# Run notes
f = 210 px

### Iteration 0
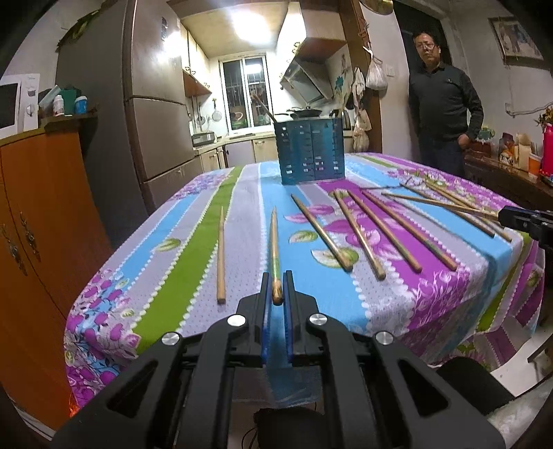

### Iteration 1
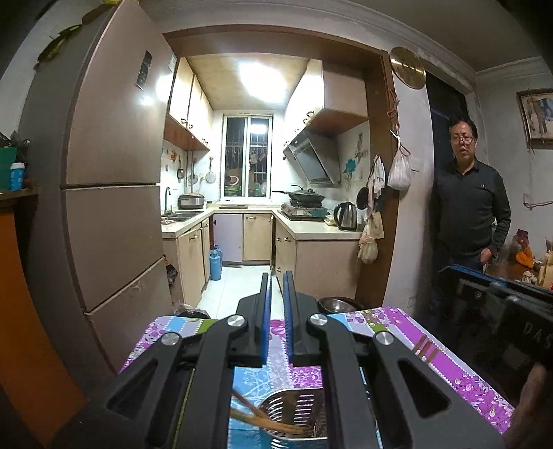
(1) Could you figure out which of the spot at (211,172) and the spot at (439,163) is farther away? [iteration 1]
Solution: Depth comparison of the spot at (211,172) and the spot at (439,163): the farther is the spot at (211,172).
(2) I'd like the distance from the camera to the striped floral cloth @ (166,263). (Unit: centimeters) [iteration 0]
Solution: The depth of the striped floral cloth @ (166,263) is 22.7 cm.
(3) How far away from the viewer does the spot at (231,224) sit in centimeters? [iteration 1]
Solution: The camera depth at the spot at (231,224) is 275.9 cm.
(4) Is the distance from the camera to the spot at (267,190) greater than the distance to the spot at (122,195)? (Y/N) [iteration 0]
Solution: N
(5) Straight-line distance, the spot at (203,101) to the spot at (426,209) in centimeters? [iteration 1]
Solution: The spot at (203,101) and the spot at (426,209) are 261.7 cm apart.
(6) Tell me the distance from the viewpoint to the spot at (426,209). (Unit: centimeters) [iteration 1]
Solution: The spot at (426,209) is at a depth of 119.8 cm.
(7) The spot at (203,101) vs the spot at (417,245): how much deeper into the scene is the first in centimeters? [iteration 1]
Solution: Seen from the camera, the spot at (203,101) lies further off than the spot at (417,245) by about 93.3 cm.
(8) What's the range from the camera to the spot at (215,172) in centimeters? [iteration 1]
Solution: The spot at (215,172) lies at roughly 305.7 cm from the camera.
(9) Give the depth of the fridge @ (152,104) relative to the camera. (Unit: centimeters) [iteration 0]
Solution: From where the picture was taken, the fridge @ (152,104) is about 68.1 cm away.
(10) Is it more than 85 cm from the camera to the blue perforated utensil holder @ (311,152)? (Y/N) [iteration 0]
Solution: N
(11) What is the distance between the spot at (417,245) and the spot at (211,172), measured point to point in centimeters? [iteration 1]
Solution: In the real scene, the spot at (417,245) and the spot at (211,172) are separated by 283.5 cm, point to point.
